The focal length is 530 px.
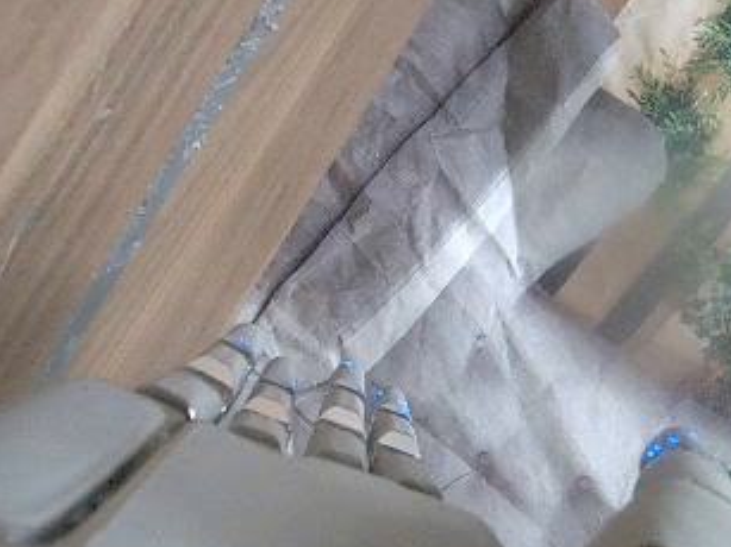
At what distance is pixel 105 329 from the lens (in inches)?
10.70

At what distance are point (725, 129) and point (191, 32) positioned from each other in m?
0.47

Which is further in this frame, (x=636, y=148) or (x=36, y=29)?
(x=636, y=148)

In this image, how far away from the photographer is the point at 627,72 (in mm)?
486

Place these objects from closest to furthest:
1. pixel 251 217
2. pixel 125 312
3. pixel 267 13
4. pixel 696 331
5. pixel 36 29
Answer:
pixel 36 29
pixel 267 13
pixel 125 312
pixel 251 217
pixel 696 331

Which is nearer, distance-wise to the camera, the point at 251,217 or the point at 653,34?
the point at 251,217

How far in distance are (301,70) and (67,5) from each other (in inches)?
6.99

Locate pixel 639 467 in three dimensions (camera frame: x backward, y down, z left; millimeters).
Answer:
(-489, 173, -264)

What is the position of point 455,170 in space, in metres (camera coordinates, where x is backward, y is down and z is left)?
(-0.513, -0.089, -0.087)

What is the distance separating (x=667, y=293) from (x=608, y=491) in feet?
0.58

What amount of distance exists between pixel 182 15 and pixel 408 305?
0.33m

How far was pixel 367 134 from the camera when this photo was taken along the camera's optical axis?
0.51 metres

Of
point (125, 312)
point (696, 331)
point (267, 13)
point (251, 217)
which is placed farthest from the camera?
point (696, 331)

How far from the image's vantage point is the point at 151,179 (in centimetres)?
23.7

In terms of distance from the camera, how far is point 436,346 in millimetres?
482

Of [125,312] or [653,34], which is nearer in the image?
[125,312]

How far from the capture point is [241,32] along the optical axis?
0.24 metres

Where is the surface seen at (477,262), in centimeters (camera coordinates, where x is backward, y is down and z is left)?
(-50.5, -0.8, -10.7)

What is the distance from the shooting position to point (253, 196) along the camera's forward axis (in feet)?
1.18

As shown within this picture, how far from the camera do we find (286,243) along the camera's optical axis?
0.50 m

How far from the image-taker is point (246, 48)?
253mm

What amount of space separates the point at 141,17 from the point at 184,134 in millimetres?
65

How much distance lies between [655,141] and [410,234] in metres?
0.23
